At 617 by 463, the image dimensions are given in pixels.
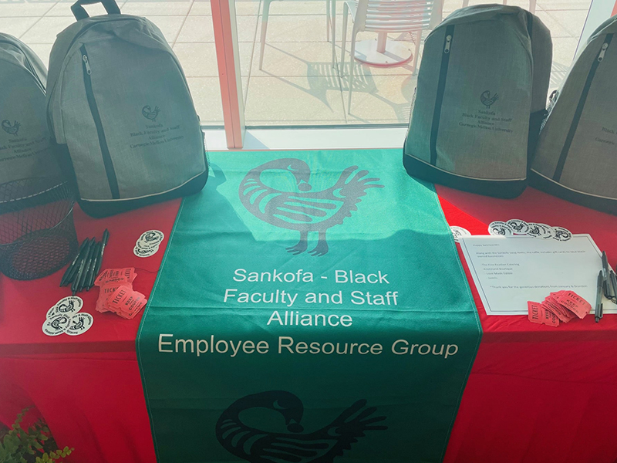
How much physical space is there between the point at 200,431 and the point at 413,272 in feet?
1.85

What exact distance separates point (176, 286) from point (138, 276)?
0.30 feet

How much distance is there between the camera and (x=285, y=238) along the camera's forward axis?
1023mm

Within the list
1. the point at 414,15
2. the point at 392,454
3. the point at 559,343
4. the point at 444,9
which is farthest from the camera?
the point at 444,9

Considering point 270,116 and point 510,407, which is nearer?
point 510,407

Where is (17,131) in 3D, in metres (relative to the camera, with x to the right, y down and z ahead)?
(-0.66, -0.23, 0.99)

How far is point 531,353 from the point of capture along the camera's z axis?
0.84m

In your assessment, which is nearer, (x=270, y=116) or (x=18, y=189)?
(x=18, y=189)

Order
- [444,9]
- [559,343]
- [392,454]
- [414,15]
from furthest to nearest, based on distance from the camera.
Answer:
[444,9] → [414,15] → [392,454] → [559,343]

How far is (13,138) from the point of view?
99 cm

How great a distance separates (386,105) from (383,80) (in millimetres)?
192

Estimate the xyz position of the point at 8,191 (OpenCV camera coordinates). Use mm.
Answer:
(-696, -92, 1015)

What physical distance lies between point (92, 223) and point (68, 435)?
1.53 ft

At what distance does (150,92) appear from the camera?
998 mm

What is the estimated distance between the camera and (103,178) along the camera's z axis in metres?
1.01

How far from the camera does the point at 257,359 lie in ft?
2.72

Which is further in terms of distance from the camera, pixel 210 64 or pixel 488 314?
pixel 210 64

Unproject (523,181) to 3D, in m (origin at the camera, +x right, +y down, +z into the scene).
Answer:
(0.53, -0.12, 1.09)

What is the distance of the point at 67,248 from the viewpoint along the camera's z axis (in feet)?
3.11

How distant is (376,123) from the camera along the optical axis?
203 cm

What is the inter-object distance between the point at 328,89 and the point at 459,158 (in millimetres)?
1246

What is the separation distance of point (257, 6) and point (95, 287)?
6.25 feet

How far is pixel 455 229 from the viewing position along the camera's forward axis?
1044 mm
